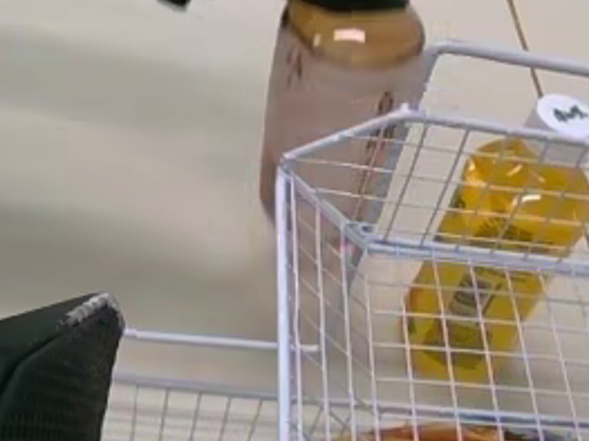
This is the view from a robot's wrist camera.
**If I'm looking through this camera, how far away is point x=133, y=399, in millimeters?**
395 millimeters

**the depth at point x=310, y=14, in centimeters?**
34.0 centimeters

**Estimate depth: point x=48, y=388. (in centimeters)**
8.0 centimeters

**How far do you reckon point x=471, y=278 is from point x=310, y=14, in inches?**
5.1 inches

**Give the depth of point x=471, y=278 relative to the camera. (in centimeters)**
37.5 centimeters

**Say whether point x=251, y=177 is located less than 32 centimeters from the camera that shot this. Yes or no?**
No

